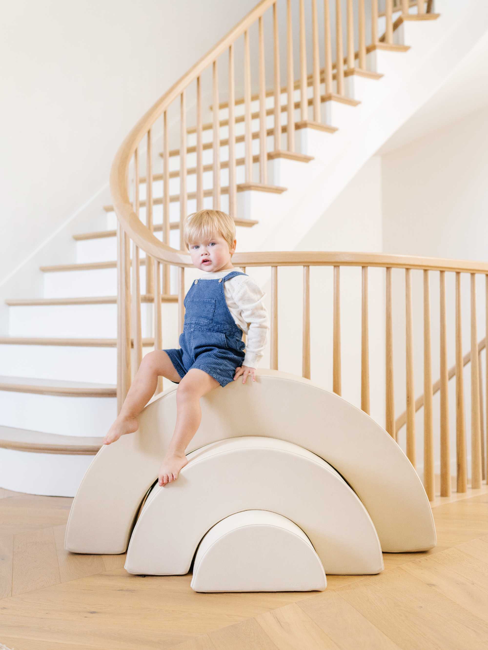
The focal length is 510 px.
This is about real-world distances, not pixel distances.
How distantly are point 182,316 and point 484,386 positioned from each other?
7.59 feet

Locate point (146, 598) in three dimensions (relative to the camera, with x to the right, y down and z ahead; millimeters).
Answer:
(-244, 683, 1268)

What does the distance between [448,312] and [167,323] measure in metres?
2.34

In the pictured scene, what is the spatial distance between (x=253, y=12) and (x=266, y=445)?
2.51m

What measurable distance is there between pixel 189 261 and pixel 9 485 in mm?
1224

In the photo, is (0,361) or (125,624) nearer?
(125,624)

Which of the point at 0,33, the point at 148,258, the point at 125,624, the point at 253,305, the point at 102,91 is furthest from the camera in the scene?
the point at 102,91

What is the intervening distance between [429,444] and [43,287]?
247 cm

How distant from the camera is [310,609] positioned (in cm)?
121

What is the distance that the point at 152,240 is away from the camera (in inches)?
74.3

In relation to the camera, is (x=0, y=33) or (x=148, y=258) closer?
(x=148, y=258)

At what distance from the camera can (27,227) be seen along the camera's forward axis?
3.20 meters

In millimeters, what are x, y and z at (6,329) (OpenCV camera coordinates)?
(-1428, 29, 3051)

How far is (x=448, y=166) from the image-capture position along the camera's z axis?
3965 mm

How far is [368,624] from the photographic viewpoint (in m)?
1.15

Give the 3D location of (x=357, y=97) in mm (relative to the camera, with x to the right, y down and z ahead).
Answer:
(695, -1391, 3098)

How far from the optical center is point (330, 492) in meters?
1.37

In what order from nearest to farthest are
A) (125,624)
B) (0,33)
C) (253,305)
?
(125,624) < (253,305) < (0,33)

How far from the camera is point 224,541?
1.28 meters

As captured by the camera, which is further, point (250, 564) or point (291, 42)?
point (291, 42)

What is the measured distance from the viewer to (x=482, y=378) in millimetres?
3701

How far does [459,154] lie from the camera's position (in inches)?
153

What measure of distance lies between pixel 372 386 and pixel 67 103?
10.6ft
